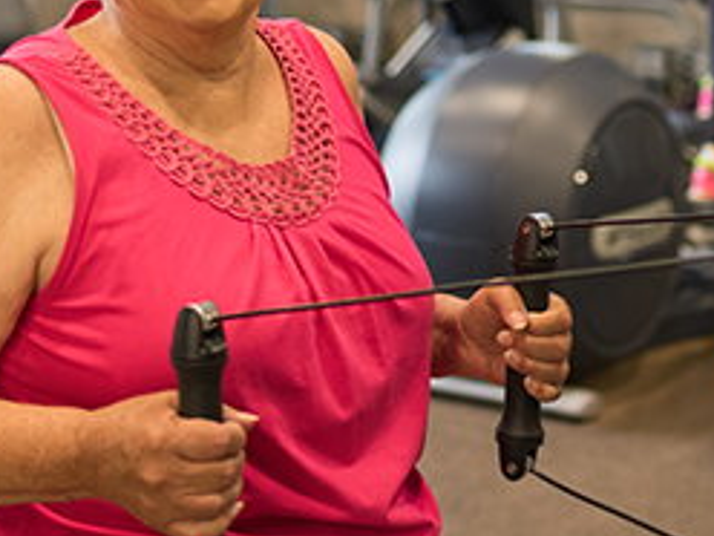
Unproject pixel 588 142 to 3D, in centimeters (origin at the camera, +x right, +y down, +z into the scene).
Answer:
(47, -26, 323)

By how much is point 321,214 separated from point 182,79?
16 centimetres

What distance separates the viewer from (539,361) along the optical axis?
1.24 metres

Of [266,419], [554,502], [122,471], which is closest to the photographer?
[122,471]

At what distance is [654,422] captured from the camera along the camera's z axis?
3.25m

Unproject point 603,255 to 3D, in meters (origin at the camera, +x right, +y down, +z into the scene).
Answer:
(0.52, -0.03, 3.32)

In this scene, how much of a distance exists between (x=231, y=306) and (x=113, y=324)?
9cm

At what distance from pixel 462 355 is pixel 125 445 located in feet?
1.58

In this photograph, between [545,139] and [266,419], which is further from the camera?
[545,139]

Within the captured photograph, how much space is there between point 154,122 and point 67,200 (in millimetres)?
107

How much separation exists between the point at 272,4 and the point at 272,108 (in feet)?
14.0

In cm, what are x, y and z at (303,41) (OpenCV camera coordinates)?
(-5, -21, 143)

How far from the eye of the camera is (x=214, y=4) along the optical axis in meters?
1.20

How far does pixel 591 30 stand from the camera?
620 centimetres

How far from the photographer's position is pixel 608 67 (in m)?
3.44

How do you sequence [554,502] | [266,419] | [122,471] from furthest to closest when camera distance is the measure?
1. [554,502]
2. [266,419]
3. [122,471]

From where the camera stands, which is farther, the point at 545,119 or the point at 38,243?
the point at 545,119

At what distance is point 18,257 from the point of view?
1.10 m

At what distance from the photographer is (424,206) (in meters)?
3.27

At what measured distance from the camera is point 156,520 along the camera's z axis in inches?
38.4

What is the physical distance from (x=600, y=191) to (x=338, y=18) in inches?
146

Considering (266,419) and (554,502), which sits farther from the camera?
(554,502)

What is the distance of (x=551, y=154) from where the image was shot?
10.5ft
